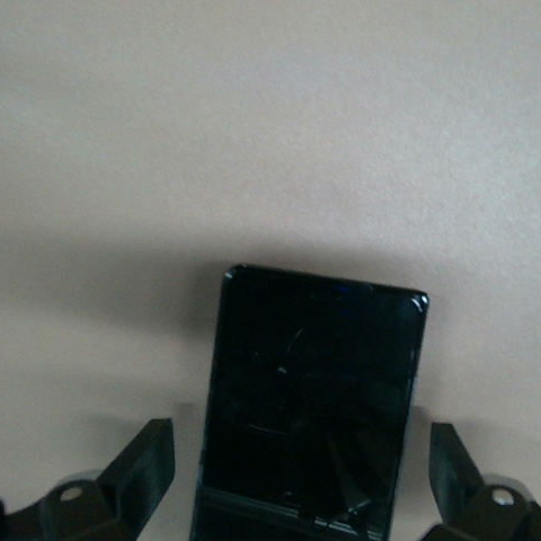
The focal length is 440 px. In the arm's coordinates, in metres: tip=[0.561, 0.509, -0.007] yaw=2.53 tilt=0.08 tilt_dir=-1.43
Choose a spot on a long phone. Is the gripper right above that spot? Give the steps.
Long phone: at (309, 405)
Going straight down, the gripper lands at: (305, 431)
Gap right in the image ≈ 0.003 m
Gap up in the image ≈ 0.015 m
Image right, in the arm's axes = (cos(yaw), sin(yaw)) = (cos(2.53), sin(2.53)) = (-0.819, 0.574)
Image up, in the arm's axes = (-sin(yaw), cos(yaw)) = (-0.574, -0.819)
Move = gap right × image right + gap up × image up = 0.003 × (-0.819, 0.574) + 0.015 × (-0.574, -0.819) = (-0.011, -0.011) m
New position = tip + move = (0.561, 0.509) + (-0.011, -0.011) = (0.550, 0.498) m
Length of the move = √((-0.011)² + (-0.011)²) = 0.016 m
Lined up (within 0.02 m)? 0.016 < 0.02, so yes
